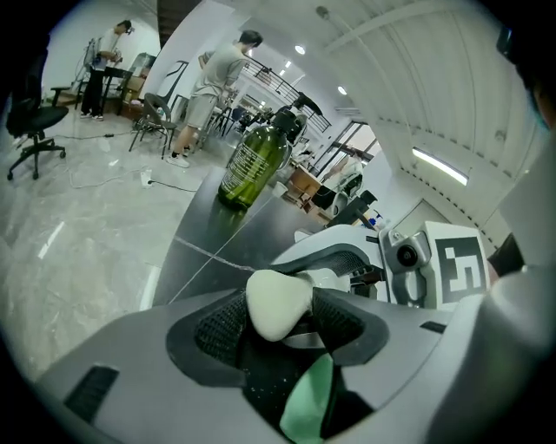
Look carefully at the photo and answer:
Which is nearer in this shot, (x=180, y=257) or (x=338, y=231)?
(x=180, y=257)

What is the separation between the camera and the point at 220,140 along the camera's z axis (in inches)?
82.47

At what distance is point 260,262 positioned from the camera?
15.6cm

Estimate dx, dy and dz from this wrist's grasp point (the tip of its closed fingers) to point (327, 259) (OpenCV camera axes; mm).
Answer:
(42, -15, 23)

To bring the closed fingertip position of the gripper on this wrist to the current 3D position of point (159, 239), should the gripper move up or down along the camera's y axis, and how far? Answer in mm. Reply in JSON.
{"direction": "down", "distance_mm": 54}

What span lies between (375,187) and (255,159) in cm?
494.0

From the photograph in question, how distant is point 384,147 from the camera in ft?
8.696

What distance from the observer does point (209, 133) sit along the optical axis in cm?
200.2

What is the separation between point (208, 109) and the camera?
1002mm

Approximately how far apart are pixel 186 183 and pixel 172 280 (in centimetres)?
156.2

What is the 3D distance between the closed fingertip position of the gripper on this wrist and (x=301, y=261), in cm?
2.6

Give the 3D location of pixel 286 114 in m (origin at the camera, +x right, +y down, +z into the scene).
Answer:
(0.007, -0.133, 0.133)

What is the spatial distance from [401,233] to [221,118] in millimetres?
5410

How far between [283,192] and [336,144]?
5.890 metres

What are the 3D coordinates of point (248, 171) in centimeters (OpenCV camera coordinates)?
(-4.0, -6.7, 15.6)

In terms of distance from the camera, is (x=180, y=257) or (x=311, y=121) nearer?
(x=180, y=257)

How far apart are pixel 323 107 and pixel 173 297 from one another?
903.1cm

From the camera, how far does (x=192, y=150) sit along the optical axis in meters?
1.750

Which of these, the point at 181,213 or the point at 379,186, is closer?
the point at 181,213

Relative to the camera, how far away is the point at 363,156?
472.0 cm

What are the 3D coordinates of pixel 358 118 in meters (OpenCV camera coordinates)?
(4.141, -5.652, 5.265)

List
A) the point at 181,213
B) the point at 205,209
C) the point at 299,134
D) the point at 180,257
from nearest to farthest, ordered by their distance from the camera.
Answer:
1. the point at 180,257
2. the point at 205,209
3. the point at 181,213
4. the point at 299,134

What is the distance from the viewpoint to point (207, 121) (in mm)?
1116

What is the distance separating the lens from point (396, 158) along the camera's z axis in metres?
2.826

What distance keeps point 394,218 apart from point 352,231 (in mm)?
4401

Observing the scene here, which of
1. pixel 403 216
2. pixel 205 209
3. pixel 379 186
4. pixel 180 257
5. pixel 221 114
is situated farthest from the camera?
pixel 379 186

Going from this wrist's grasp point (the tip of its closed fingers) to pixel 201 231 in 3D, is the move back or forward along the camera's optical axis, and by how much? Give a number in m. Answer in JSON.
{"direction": "forward", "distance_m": 0.022}
